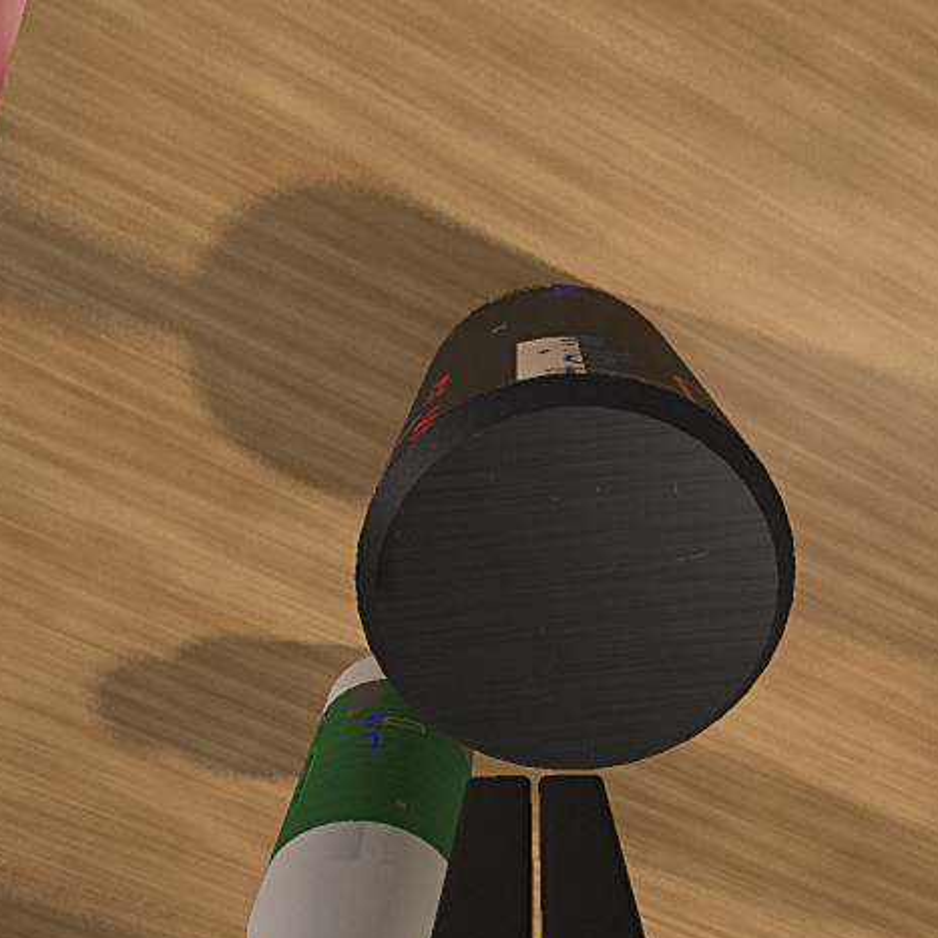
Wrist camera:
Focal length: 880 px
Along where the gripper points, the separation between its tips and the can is 50 mm.
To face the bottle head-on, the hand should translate 38 mm left and 73 mm down.
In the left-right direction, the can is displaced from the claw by 6 mm right.
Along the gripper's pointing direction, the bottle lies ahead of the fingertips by 83 mm.
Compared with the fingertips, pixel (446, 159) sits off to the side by 21 mm left.
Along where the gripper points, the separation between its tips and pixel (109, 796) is 162 mm.
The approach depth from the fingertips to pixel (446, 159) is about 159 mm.
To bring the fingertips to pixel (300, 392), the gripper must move 63 mm left, 11 mm up and 160 mm forward.
